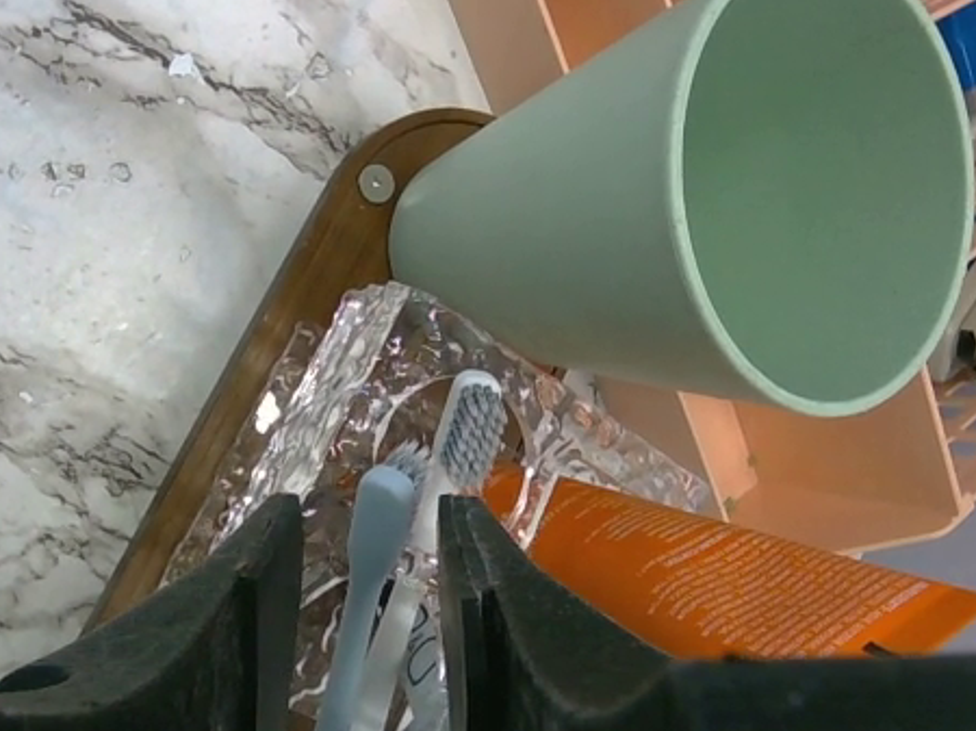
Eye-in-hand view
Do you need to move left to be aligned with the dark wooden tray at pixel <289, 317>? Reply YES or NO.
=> YES
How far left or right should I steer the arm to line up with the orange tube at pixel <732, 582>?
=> Probably 6.6 centimetres to the right.
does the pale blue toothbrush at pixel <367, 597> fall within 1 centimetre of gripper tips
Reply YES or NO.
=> NO
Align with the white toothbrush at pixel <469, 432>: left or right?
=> Looks like right.
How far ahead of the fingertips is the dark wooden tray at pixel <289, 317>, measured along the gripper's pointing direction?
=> Estimated 9.1 centimetres.
